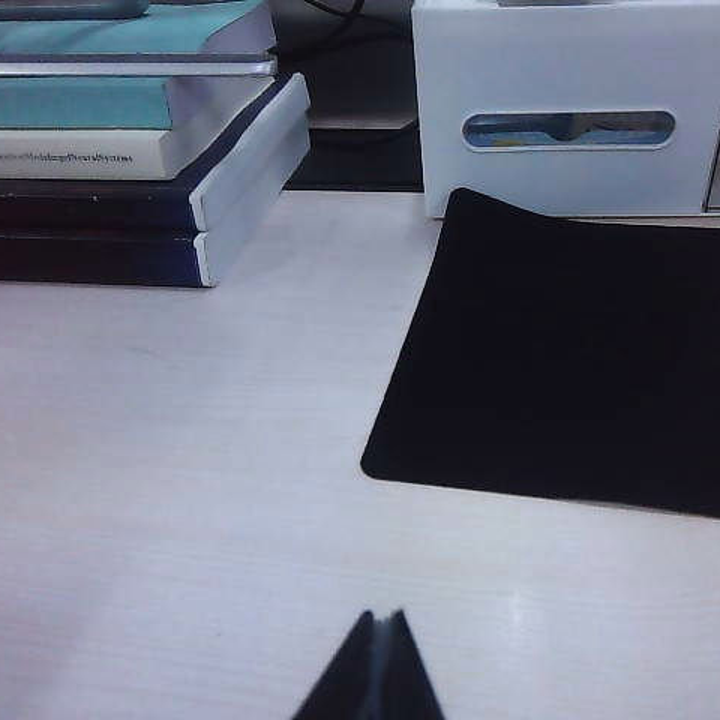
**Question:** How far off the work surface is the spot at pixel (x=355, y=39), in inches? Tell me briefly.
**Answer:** Its height is 2.4 in.

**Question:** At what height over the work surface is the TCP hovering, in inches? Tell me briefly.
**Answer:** I'd estimate 4.6 in.

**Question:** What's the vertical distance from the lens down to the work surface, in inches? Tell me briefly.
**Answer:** It's 8.1 in up.

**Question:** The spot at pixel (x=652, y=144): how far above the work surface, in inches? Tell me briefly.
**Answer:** It's 1.9 in up.

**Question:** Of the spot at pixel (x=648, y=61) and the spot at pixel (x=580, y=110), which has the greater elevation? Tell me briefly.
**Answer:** It's the spot at pixel (x=648, y=61).

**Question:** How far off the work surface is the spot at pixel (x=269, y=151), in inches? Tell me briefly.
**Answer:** Its height is 1.1 in.

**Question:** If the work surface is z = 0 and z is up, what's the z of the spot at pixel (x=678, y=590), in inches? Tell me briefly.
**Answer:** Its height is 0.0 in.

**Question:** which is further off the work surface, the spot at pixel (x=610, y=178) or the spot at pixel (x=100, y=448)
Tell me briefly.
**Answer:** It's the spot at pixel (x=610, y=178).

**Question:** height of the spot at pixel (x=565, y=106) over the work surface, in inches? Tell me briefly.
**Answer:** It's 2.8 in up.

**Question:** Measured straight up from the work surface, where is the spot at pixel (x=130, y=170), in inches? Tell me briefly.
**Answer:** It's 2.1 in up.

